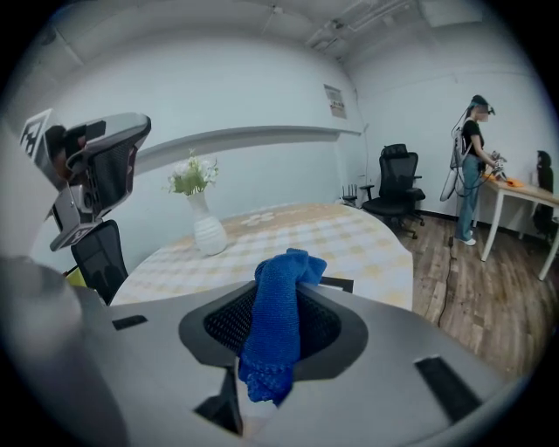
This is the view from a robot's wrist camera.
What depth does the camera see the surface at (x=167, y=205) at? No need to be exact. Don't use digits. ninety-nine centimetres
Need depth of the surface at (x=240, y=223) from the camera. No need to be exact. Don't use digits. sixty-five centimetres
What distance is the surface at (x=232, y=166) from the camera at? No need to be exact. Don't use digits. one hundred twenty-three centimetres
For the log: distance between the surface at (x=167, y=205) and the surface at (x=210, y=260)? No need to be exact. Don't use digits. one hundred five centimetres
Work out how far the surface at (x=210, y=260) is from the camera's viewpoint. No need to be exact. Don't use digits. thirty-six centimetres
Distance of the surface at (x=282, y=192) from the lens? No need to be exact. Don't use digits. one hundred fifty-four centimetres
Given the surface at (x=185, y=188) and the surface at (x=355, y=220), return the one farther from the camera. the surface at (x=355, y=220)
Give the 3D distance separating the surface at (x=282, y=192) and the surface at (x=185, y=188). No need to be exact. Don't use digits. one hundred twenty-eight centimetres
